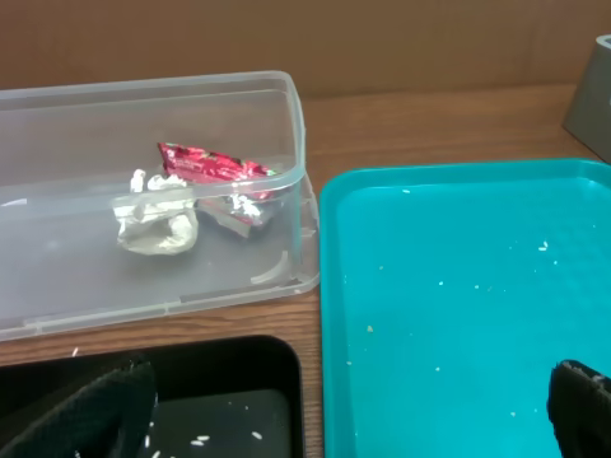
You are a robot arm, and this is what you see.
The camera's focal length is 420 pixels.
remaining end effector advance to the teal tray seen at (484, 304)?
17.1 centimeters in the pointing direction.

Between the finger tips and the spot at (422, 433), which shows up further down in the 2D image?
The spot at (422, 433) is further down in the 2D image.

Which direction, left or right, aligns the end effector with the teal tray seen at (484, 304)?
Pretty sure it's right.

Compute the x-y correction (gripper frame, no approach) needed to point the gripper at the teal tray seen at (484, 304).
Shift 9.4 centimeters to the right and 10.6 centimeters down.

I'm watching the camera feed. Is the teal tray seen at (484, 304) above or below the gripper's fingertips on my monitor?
In the camera image, the teal tray seen at (484, 304) is above the gripper's fingertips.

